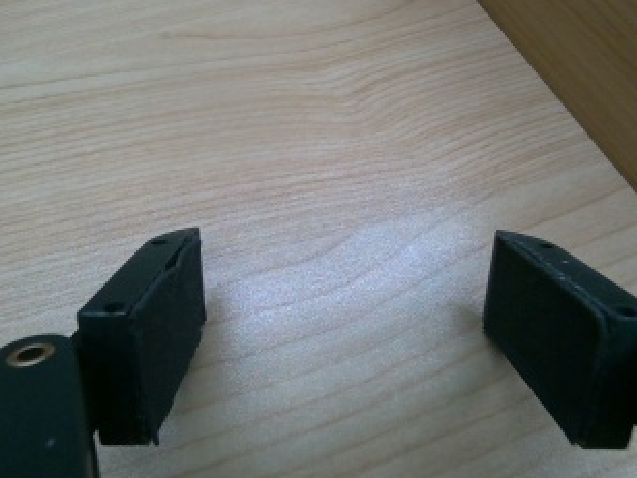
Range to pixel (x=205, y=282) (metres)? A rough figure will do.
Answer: 0.11m.
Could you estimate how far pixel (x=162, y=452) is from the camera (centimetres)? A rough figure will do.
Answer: 9cm.
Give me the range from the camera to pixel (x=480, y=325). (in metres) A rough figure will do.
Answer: 0.11m.
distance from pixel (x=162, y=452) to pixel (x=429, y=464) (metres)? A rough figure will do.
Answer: 0.05m.
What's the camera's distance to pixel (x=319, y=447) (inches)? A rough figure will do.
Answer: 4in.
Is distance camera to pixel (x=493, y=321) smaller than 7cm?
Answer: Nope.
